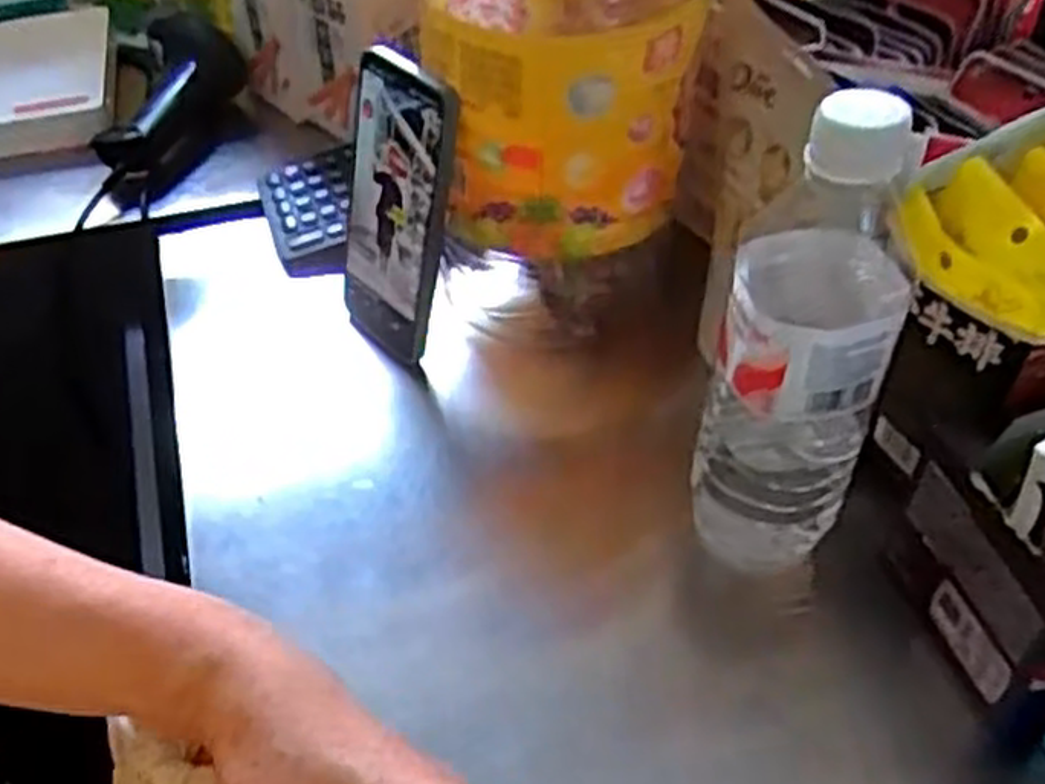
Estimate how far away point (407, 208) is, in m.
0.576
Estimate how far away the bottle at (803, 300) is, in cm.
44.5
